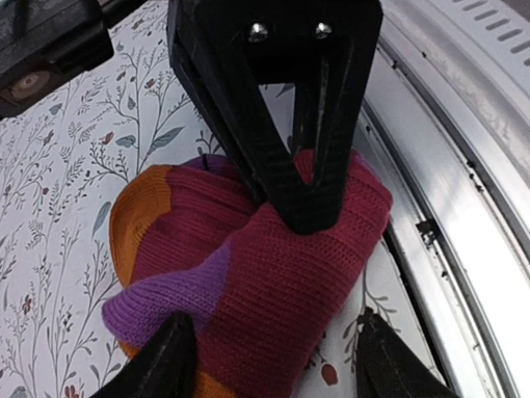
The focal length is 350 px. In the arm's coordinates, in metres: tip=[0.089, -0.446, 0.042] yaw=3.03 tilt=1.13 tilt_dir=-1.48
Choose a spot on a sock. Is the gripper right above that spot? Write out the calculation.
Sock: pixel (263, 297)
Where the gripper would land: (274, 331)
Offset right in the image ~ -0.002 m
Offset up in the image ~ 0.009 m
Image right, in the arm's axes = (cos(yaw), sin(yaw)) = (cos(3.03), sin(3.03)) = (-0.994, 0.111)
Image up, in the arm's axes = (-sin(yaw), cos(yaw)) = (-0.111, -0.994)
Move = offset right * image right + offset up * image up = -0.002 * (-0.994, 0.111) + 0.009 * (-0.111, -0.994) = (0.001, -0.009) m
New position = tip + move = (0.089, -0.446) + (0.001, -0.009) = (0.090, -0.455) m
Distance to move = sqrt(0.001**2 + (-0.009)**2) = 0.009 m
Lined up (within 0.02 m)? 0.009 < 0.02, so yes
